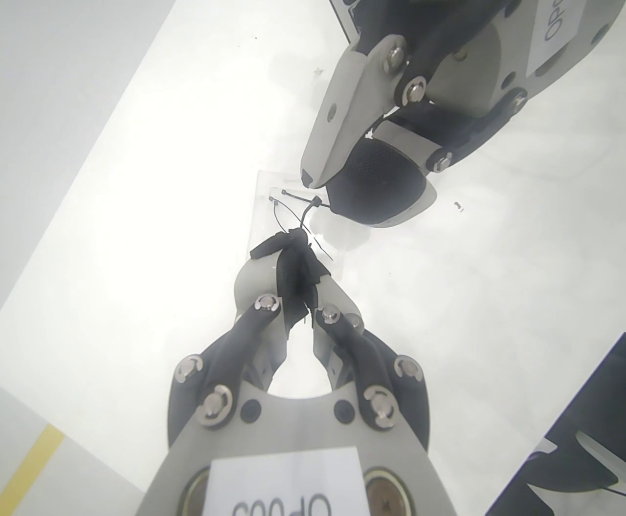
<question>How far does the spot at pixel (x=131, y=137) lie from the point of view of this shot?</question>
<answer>26.0 cm.</answer>
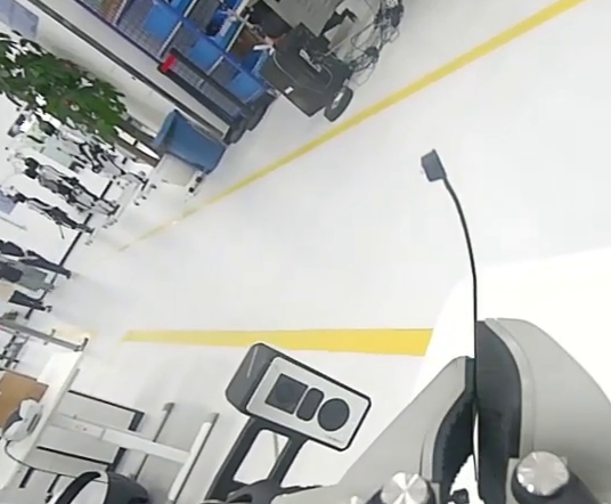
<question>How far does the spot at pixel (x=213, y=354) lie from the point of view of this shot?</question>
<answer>319.5 cm.</answer>
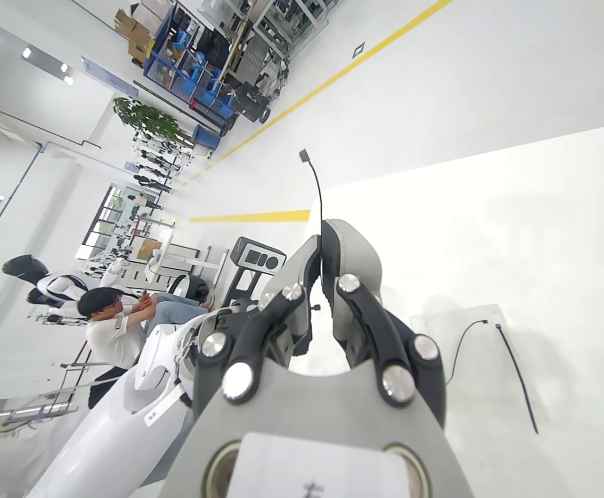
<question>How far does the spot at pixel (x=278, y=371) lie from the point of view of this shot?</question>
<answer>6.2 cm.</answer>
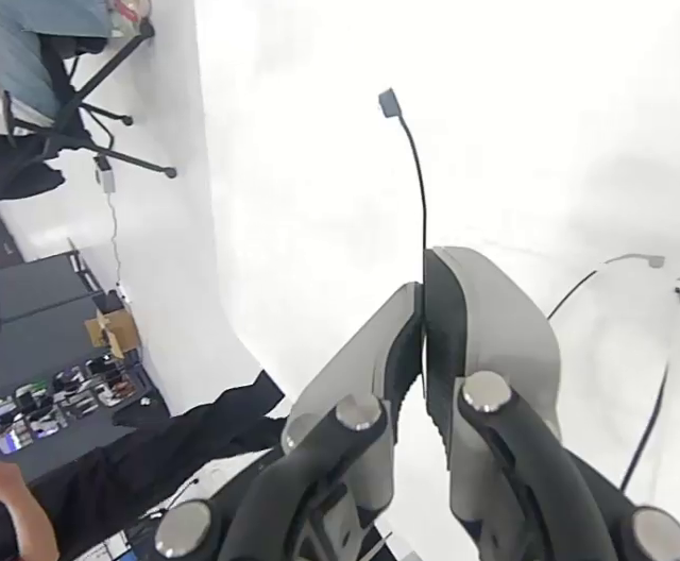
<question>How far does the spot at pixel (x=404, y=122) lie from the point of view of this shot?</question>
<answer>24.4 cm.</answer>
